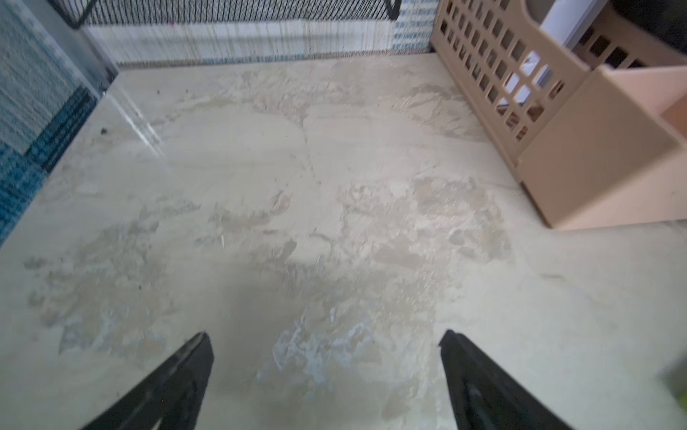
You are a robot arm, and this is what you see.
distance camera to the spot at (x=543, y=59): 0.189 m
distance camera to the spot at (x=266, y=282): 0.179 m
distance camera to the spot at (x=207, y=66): 0.330 m
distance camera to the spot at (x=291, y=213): 0.210 m
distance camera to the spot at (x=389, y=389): 0.145 m
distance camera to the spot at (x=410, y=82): 0.310 m
